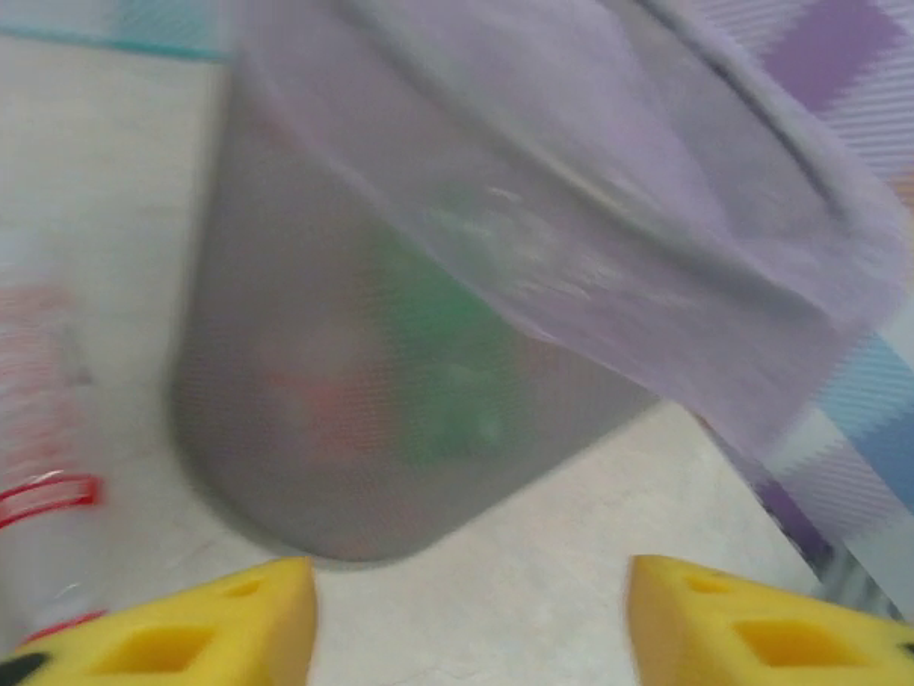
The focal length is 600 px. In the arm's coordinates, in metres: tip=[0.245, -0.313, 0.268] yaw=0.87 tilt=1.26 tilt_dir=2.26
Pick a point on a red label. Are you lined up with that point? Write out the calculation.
Red label: pixel (59, 491)
Spot straight below the gripper: below the picture
Error right in the picture ≈ -0.087 m
Error up in the picture ≈ 0.094 m
Picture right, in the arm's axes = (cos(yaw), sin(yaw)) = (cos(0.87), sin(0.87)) = (0.645, 0.764)
Picture up, in the arm's axes = (-sin(yaw), cos(yaw)) = (-0.764, 0.645)
Move = error right × picture right + error up × picture up = -0.087 × (0.645, 0.764) + 0.094 × (-0.764, 0.645) = (-0.128, -0.006) m
New position = tip + move = (0.245, -0.313) + (-0.128, -0.006) = (0.117, -0.319) m
Distance to move = √((-0.128)² + (-0.006)²) = 0.128 m
Lined up (within 0.02 m)? 0.128 ≥ 0.02, so no
